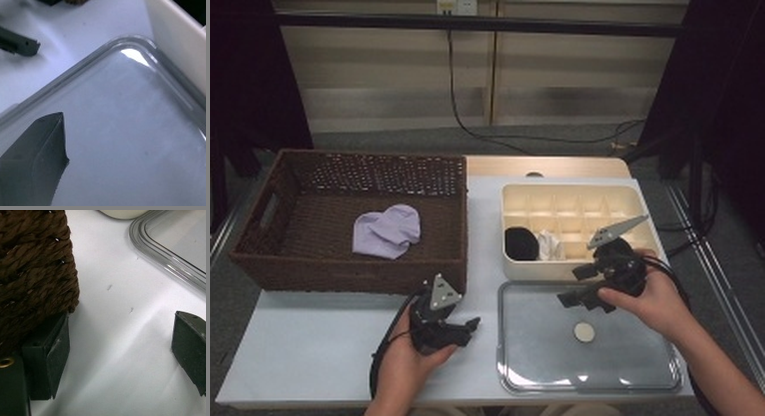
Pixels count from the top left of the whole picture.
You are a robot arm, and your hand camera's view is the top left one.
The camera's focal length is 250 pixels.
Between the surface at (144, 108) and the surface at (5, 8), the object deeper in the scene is the surface at (5, 8).
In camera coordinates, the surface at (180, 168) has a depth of 7 inches.
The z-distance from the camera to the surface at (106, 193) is 7 inches.
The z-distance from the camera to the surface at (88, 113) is 8 inches.
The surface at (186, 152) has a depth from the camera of 7 inches.
